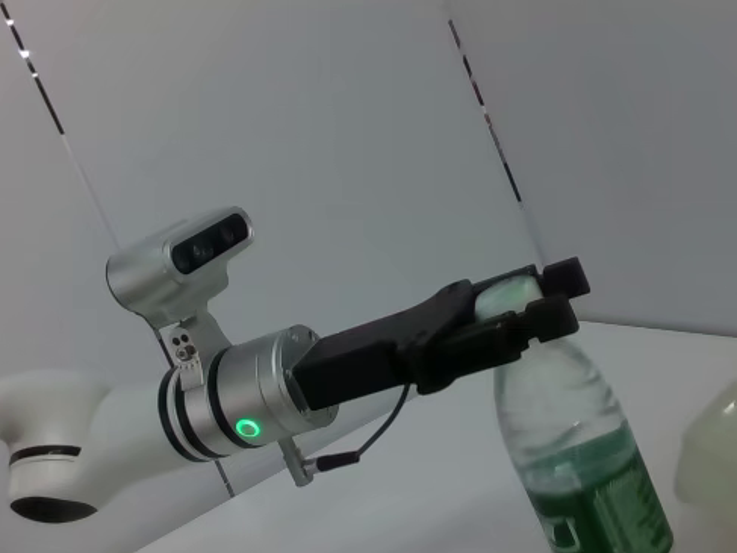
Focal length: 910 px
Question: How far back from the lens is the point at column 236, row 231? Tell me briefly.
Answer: The point at column 236, row 231 has a depth from the camera of 53.1 centimeters.

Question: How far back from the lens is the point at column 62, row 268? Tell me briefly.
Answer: The point at column 62, row 268 has a depth from the camera of 84.7 centimeters.

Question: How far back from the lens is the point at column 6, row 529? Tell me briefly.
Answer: The point at column 6, row 529 has a depth from the camera of 83.3 centimeters.

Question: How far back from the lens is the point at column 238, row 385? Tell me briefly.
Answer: The point at column 238, row 385 has a depth from the camera of 49.8 centimeters.

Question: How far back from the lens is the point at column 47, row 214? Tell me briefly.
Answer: The point at column 47, row 214 has a depth from the camera of 84.0 centimeters.

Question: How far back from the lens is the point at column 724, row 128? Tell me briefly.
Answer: The point at column 724, row 128 has a depth from the camera of 67.9 centimeters.

